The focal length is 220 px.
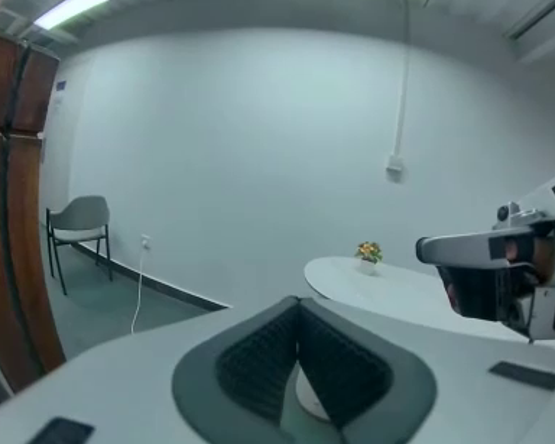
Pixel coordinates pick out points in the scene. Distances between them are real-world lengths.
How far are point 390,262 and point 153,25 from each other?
281.9 cm

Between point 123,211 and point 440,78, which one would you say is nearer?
point 440,78

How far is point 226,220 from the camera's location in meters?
1.517

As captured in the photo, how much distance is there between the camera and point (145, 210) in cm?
165.5

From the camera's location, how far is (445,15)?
0.934 m

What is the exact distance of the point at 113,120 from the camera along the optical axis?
1.612 metres

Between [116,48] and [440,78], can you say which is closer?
[440,78]

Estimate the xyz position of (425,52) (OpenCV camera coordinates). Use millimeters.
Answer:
(1026, -1159, 1047)

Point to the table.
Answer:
[399,287]

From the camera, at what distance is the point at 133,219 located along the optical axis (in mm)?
1693

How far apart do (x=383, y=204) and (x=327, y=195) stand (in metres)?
0.364

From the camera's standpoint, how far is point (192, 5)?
1.321m

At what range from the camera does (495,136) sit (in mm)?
1034

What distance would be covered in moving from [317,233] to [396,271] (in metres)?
0.532

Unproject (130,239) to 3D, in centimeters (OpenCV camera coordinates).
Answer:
(-127.0, 17.5, 173.3)

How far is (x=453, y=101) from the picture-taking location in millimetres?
1069

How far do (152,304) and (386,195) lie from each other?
187.4cm
